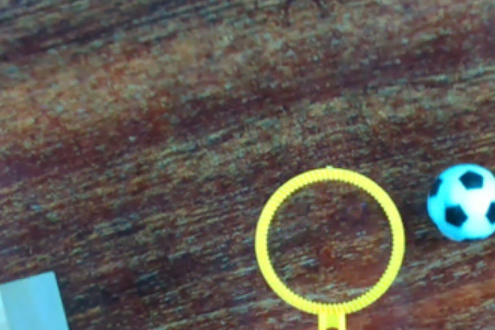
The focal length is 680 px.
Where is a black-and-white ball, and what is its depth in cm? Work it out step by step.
Pixel: (465, 203)
Edge pixels: (443, 173), (491, 233)
Apparent size = sqrt((491 - 443)**2 + (233 - 173)**2) = 77 px
Real size ~ 3.3 cm
Depth = focal length * real size / apparent size = 680 * 3.3 / 77 = 29.1 cm
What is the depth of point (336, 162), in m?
0.326
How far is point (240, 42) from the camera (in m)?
0.325
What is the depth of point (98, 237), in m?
0.322
